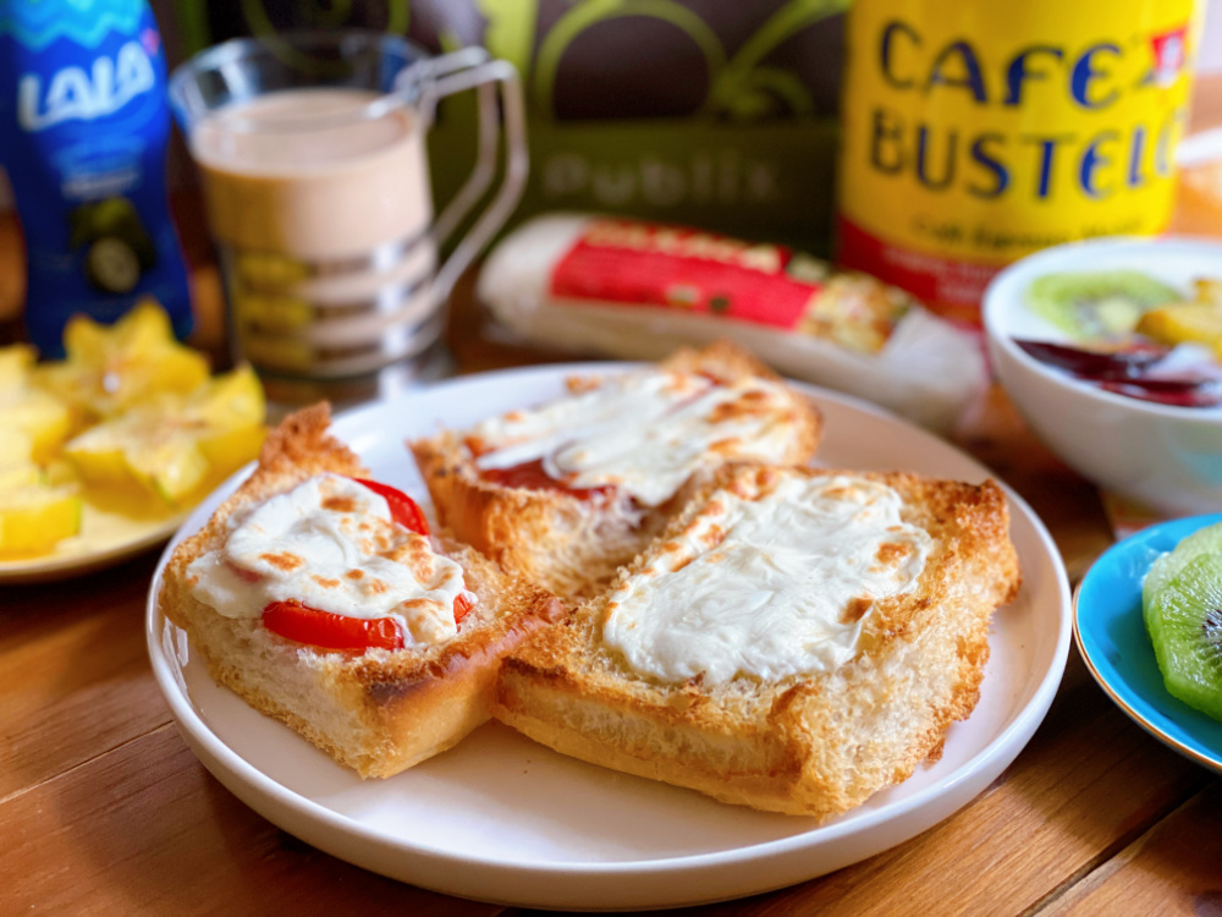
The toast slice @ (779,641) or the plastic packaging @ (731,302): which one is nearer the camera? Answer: The toast slice.
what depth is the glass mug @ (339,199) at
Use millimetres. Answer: 482 mm.
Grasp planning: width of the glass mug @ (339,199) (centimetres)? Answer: 9 cm.
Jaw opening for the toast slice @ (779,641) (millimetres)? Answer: 75 mm.
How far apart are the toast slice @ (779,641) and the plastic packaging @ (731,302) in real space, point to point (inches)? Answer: 7 in.
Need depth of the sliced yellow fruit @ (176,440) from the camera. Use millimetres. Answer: 452 mm.
